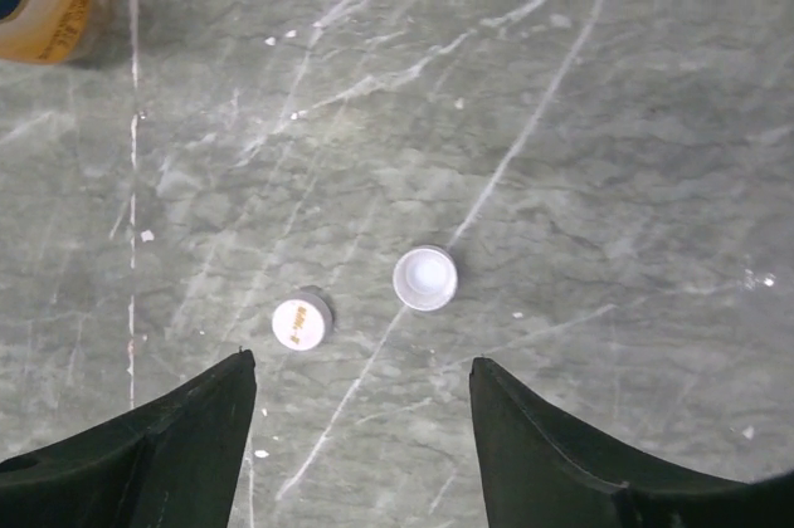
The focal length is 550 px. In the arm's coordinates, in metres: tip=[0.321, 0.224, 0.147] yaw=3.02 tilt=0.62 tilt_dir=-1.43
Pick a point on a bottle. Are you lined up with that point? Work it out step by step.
Bottle: pixel (43, 32)
Going straight down, the gripper lands at: (419, 265)
Error right in the picture ≈ -0.157 m
Error up in the picture ≈ 0.106 m
Picture right, in the arm's axes = (cos(yaw), sin(yaw)) = (cos(3.02), sin(3.02)) = (-0.993, 0.121)
Picture up, in the arm's axes = (-sin(yaw), cos(yaw)) = (-0.121, -0.993)
Move = error right · picture right + error up · picture up = -0.157 · (-0.993, 0.121) + 0.106 · (-0.121, -0.993) = (0.143, -0.124) m
Target = tip + move = (0.321, 0.224) + (0.143, -0.124) = (0.464, 0.100) m
Distance to move = √(0.143² + (-0.124)²) = 0.189 m
Lined up (within 0.02 m)? 0.189 ≥ 0.02, so no
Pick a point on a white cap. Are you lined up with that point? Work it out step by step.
White cap: pixel (302, 321)
Going straight down, the gripper lands at: (419, 265)
Error right in the picture ≈ -0.061 m
Error up in the picture ≈ -0.031 m
Picture right, in the arm's axes = (cos(yaw), sin(yaw)) = (cos(3.02), sin(3.02)) = (-0.993, 0.121)
Picture up, in the arm's axes = (-sin(yaw), cos(yaw)) = (-0.121, -0.993)
Move = error right · picture right + error up · picture up = -0.061 · (-0.993, 0.121) + (-0.031) · (-0.121, -0.993) = (0.064, 0.023) m
Target = tip + move = (0.321, 0.224) + (0.064, 0.023) = (0.385, 0.247) m
Distance to move = √(0.064² + 0.023²) = 0.068 m
Lined up (within 0.02 m)? 0.068 ≥ 0.02, so no
